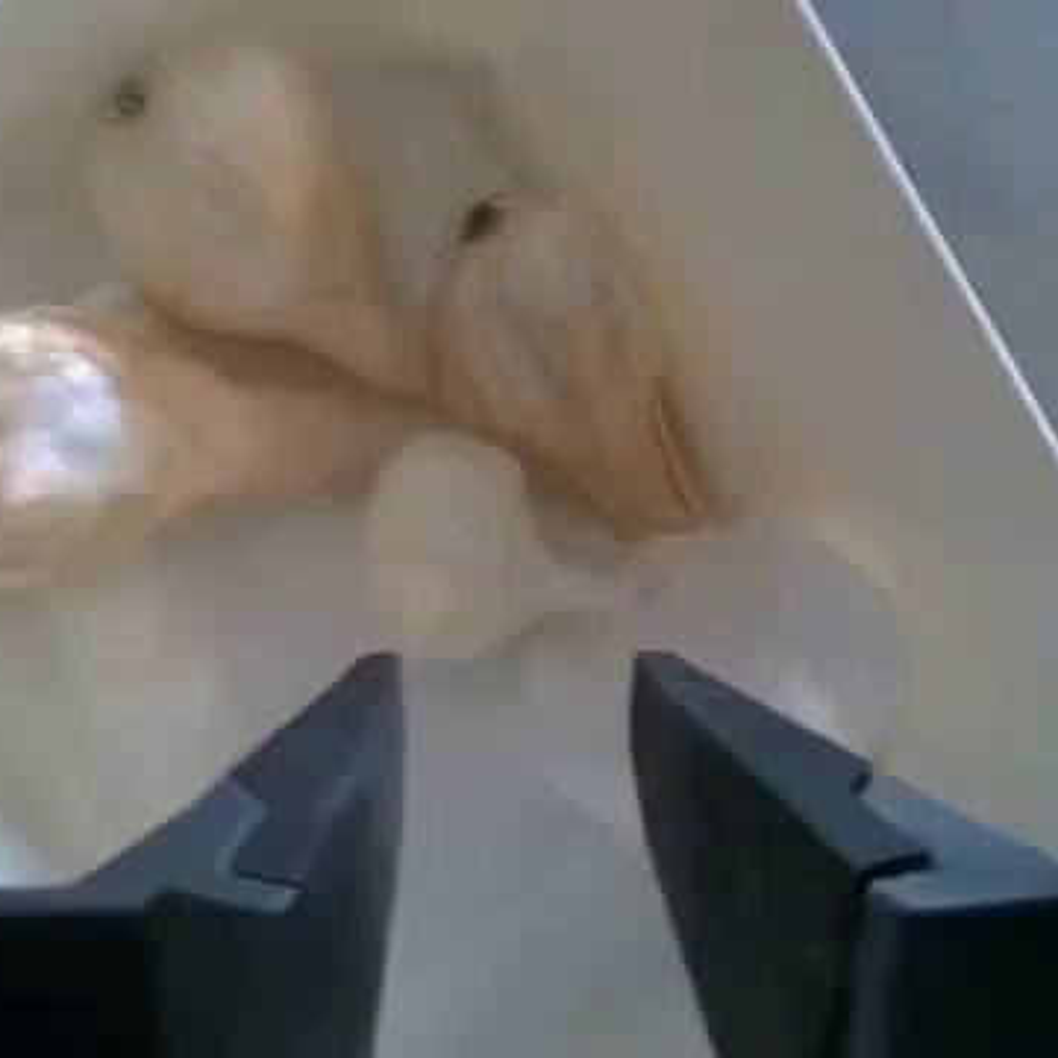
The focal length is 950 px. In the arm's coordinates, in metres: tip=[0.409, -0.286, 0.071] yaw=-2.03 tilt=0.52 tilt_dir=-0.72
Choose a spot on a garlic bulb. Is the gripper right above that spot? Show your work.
Garlic bulb: at (471, 545)
Spot straight below the gripper: (460, 682)
Gap right in the image ≈ -0.001 m
Gap up in the image ≈ 0.022 m
Image right, in the arm's axes = (cos(yaw), sin(yaw)) = (cos(-2.03), sin(-2.03)) = (-0.443, -0.896)
Image up, in the arm's axes = (-sin(yaw), cos(yaw)) = (0.896, -0.443)
Move = gap right · image right + gap up · image up = -0.001 · (-0.443, -0.896) + 0.022 · (0.896, -0.443) = (0.020, -0.009) m
New position = tip + move = (0.409, -0.286) + (0.020, -0.009) = (0.429, -0.295) m
Distance to move = √(0.020² + (-0.009)²) = 0.022 m
Lined up (within 0.02 m)? 0.022 ≥ 0.02, so no
